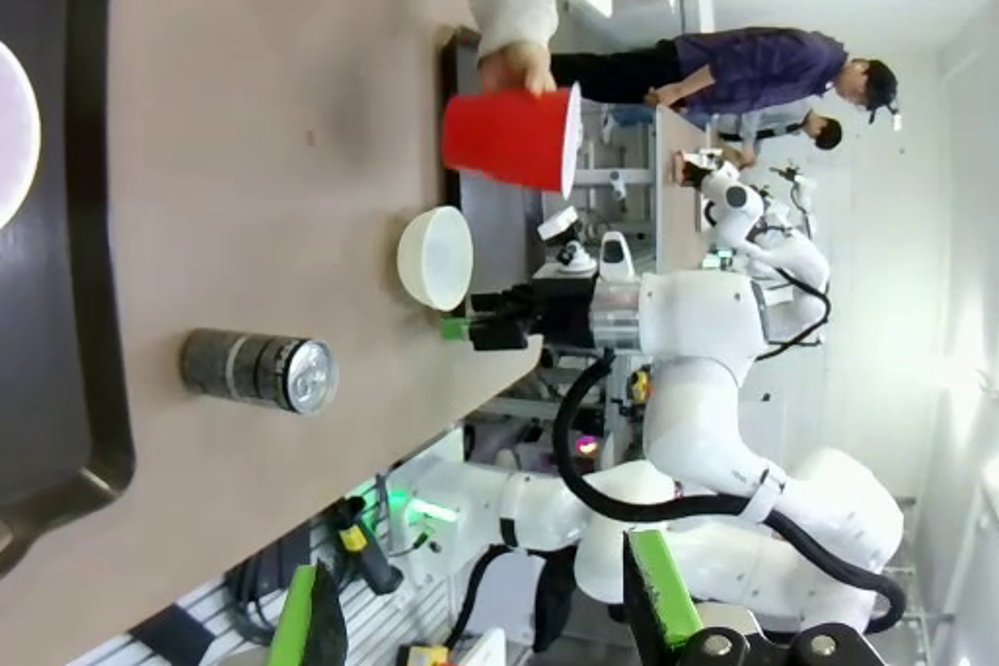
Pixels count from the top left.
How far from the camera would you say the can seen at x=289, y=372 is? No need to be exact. 50 centimetres.
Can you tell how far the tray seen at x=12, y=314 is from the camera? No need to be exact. 40 centimetres.
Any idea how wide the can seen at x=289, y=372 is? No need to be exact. 5 centimetres.
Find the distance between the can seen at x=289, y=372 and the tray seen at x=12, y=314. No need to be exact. 20 centimetres.
